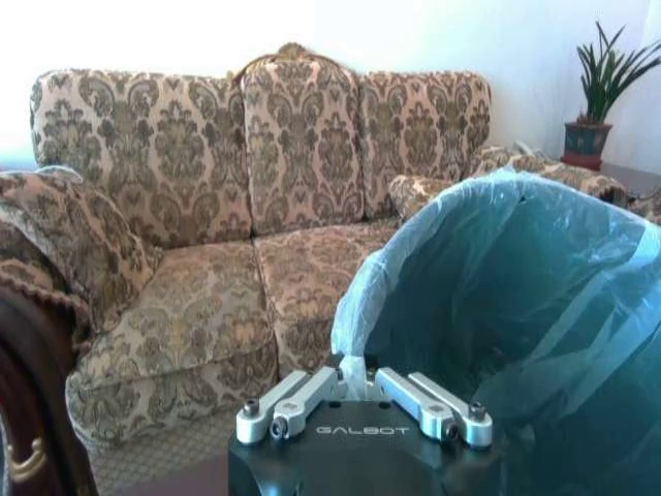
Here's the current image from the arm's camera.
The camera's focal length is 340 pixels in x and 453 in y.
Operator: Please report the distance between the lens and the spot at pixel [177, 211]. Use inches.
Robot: 53.7 inches
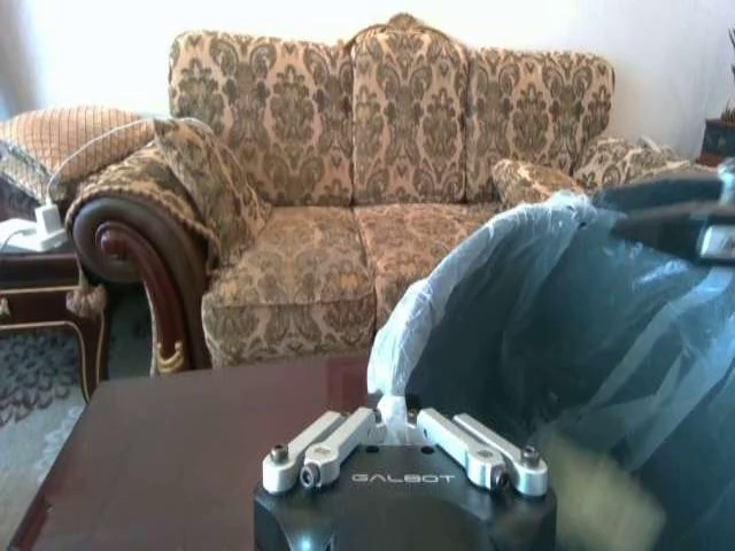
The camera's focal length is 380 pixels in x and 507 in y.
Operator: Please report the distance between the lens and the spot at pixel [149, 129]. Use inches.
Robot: 59.0 inches
